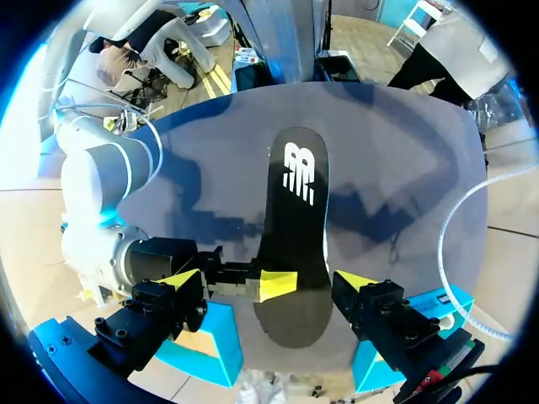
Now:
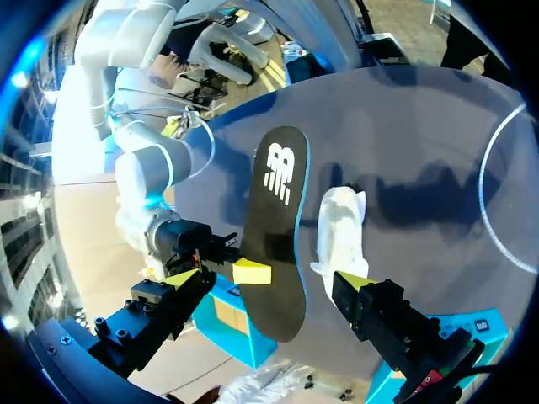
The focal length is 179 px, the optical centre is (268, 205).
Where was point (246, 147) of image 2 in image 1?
[194, 153]
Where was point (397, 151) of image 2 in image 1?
[352, 162]
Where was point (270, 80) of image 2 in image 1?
[212, 85]
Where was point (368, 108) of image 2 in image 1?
[326, 122]
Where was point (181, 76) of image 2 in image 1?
[126, 72]
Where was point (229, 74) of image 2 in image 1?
[173, 76]
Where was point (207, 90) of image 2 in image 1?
[147, 91]
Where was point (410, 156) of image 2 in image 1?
[364, 167]
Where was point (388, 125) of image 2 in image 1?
[345, 139]
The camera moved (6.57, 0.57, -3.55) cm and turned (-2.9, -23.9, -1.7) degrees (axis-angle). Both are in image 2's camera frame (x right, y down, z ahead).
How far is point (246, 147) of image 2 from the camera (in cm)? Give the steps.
Same point in image 1: (194, 153)
Lens distortion: too large to triangulate
Depth by eye: about 56.2 cm
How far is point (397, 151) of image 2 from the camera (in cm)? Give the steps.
Same point in image 1: (352, 162)
Lens distortion: too large to triangulate
Depth by eye: about 30.7 cm
